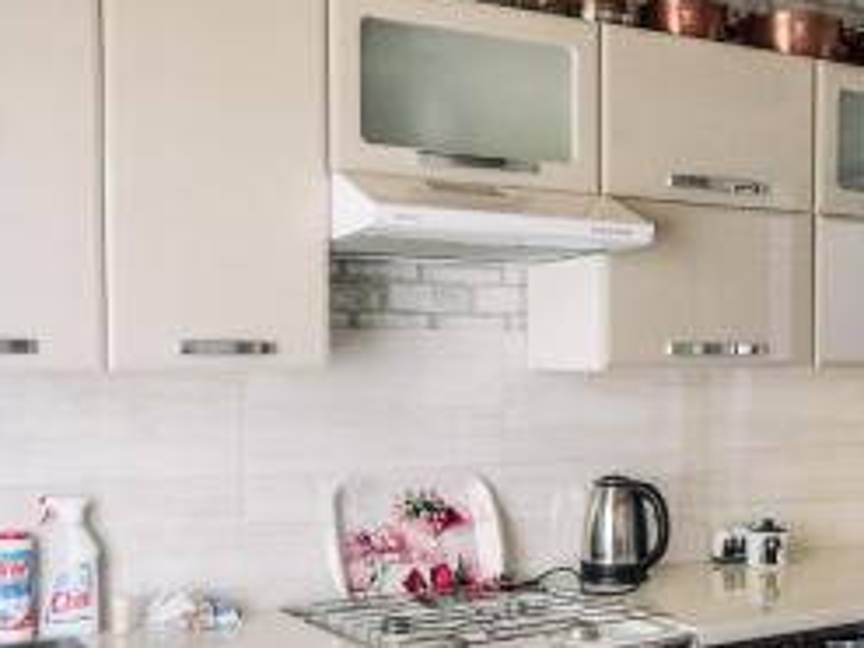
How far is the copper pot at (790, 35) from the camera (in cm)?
317.8
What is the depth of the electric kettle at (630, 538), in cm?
309.8
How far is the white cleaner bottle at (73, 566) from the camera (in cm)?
253.5
